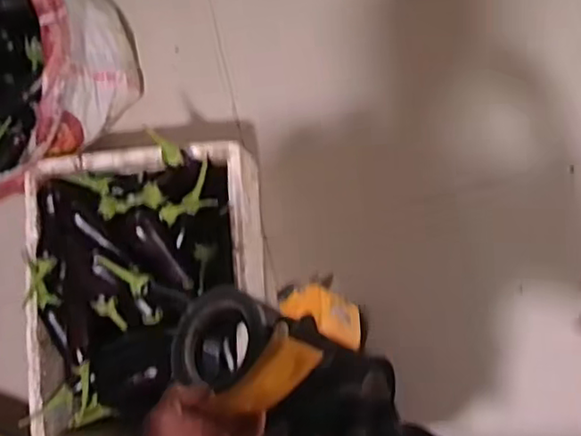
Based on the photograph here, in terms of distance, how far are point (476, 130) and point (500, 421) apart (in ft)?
2.065

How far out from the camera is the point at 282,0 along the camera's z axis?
4.783 feet

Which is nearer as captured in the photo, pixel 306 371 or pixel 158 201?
pixel 306 371

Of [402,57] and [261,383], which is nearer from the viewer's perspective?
[261,383]

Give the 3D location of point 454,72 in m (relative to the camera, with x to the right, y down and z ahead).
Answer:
(0.372, -0.329, 1.422)

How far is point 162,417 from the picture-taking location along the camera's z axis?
1.757 feet

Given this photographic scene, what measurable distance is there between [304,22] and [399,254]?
578 millimetres

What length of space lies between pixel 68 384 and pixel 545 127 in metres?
1.121

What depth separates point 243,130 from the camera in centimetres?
146.0

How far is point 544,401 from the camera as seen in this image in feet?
4.244

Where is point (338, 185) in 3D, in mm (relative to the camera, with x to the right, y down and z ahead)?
(111, -77, 1461)

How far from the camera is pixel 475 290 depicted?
1395 mm

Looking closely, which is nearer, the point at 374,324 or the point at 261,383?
the point at 261,383

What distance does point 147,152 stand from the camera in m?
1.233

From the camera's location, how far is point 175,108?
1482 millimetres

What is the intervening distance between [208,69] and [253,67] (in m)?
0.109

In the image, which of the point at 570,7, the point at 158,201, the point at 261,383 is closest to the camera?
the point at 261,383

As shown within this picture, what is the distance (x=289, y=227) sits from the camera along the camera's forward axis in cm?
145.3

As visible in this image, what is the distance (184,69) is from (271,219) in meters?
0.415

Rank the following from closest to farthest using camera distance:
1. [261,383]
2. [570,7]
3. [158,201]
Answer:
[261,383]
[158,201]
[570,7]

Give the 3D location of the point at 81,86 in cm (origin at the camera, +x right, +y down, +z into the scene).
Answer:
(-42.8, -27.0, 128.4)

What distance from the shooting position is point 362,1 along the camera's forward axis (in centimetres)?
143.1

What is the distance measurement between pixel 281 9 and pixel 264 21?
0.049m
